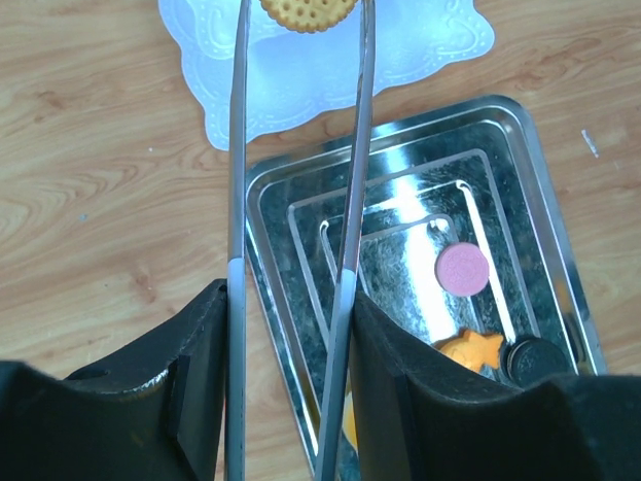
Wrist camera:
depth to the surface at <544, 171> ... 38.1 cm
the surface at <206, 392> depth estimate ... 7.0 cm
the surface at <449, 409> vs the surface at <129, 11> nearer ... The surface at <449, 409>
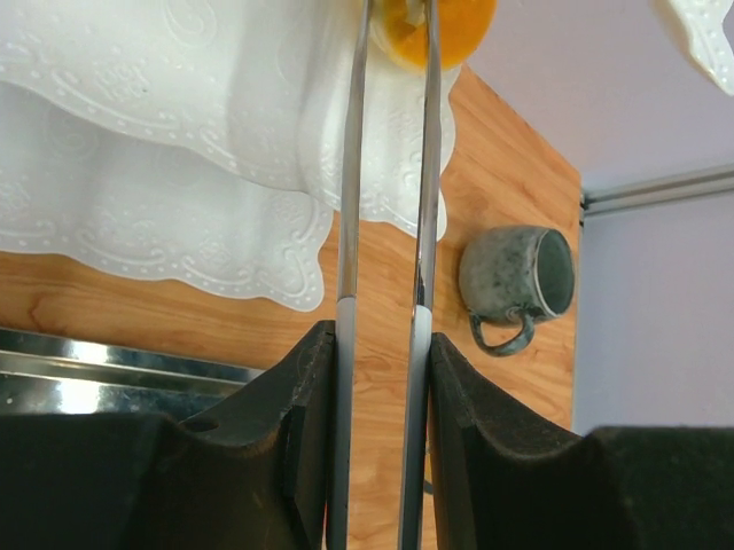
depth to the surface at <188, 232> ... 28.5 cm
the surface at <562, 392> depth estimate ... 60.8 cm
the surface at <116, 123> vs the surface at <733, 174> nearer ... The surface at <116, 123>
